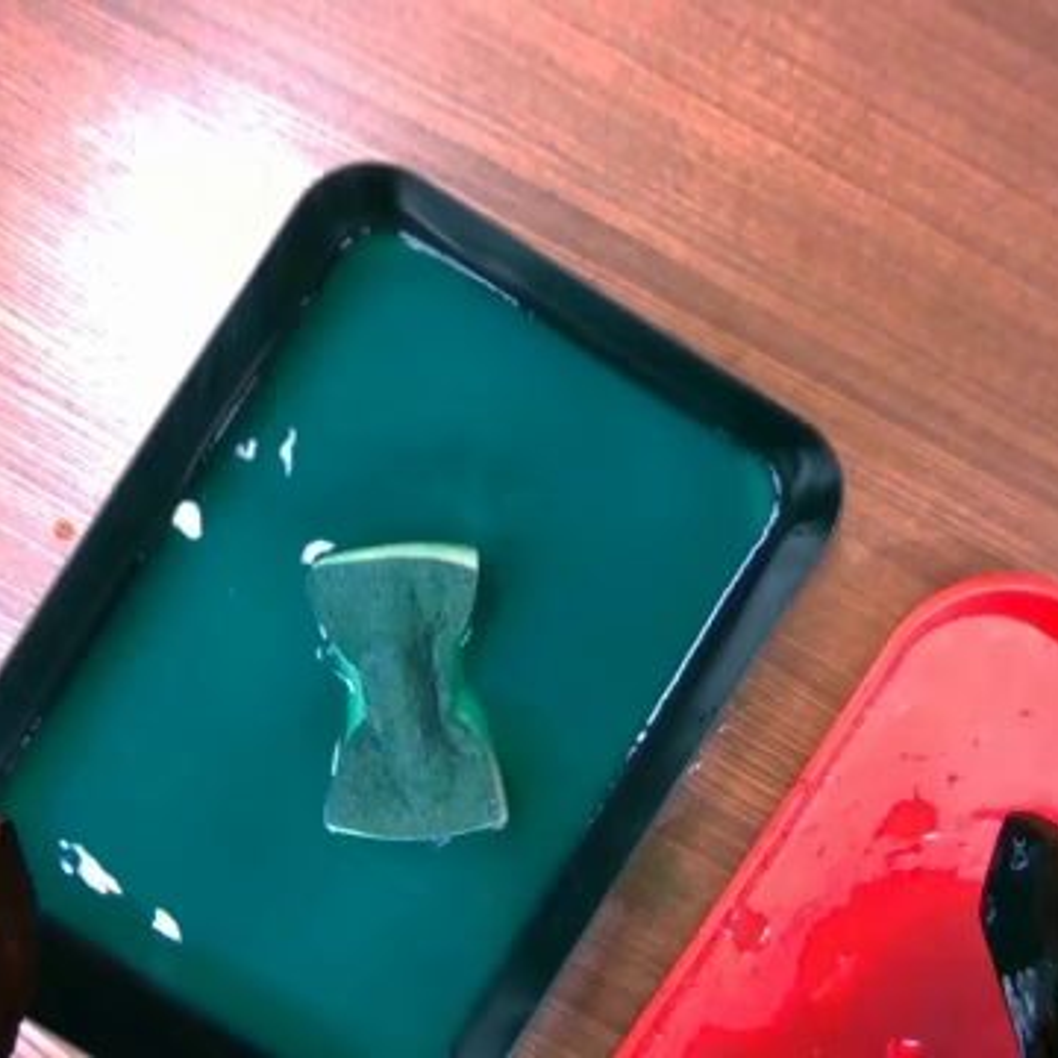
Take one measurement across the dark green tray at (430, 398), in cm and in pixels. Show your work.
True size ~ 20.1 cm
Edge pixels: (100, 517), (628, 853)
Size in the image = sqrt((628 - 100)**2 + (853 - 517)**2) = 626 px
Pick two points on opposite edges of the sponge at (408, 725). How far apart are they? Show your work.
True size ~ 9.1 cm
Edge pixels: (395, 544), (417, 837)
Size in the image = sqrt((417 - 395)**2 + (837 - 544)**2) = 294 px
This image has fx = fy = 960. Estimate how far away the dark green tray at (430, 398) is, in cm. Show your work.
Depth = focal length * true size / size in the image = 960 * 20.1 / 626 = 30.8 cm
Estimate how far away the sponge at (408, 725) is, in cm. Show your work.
Depth = focal length * true size / size in the image = 960 * 9.1 / 294 = 29.7 cm
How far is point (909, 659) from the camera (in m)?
0.323
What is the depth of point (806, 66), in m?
0.332
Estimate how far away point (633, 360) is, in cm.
32.0
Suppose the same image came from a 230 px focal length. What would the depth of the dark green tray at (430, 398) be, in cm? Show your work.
Depth = focal length * true size / size in the image = 230 * 20.1 / 626 = 7.4 cm
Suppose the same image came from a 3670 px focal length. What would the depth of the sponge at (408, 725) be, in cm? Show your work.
Depth = focal length * true size / size in the image = 3670 * 9.1 / 294 = 113.6 cm
